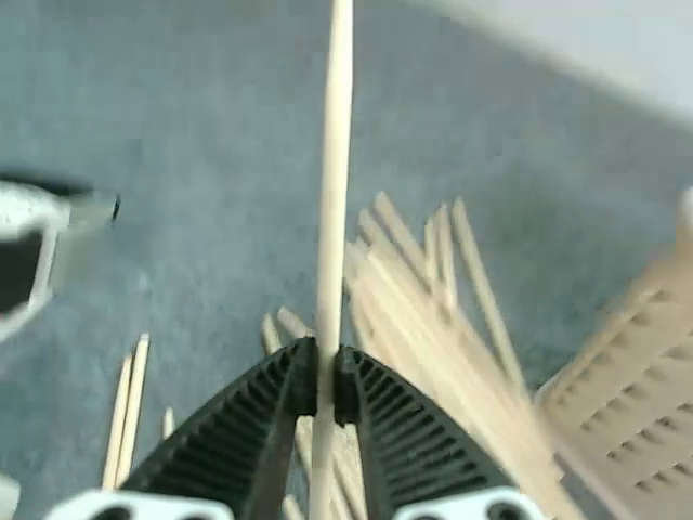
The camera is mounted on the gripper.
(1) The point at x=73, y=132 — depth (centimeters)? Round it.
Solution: around 38 cm
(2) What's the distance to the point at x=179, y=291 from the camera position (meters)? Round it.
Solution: around 0.30 m
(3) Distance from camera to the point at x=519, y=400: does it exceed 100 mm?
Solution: yes
